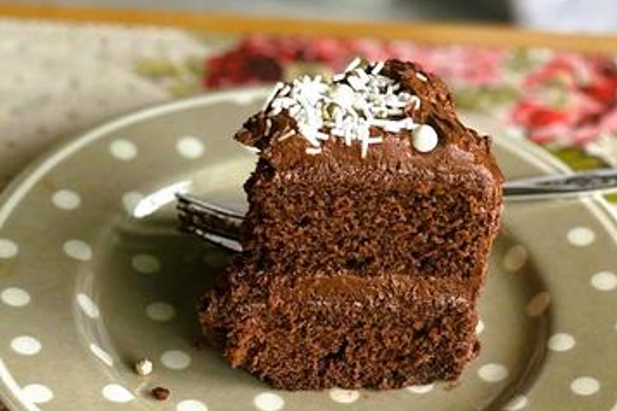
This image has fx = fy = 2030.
I'm wondering whether the chocolate layer cake is less wide than 10 centimeters. Yes or no?
=> Yes.
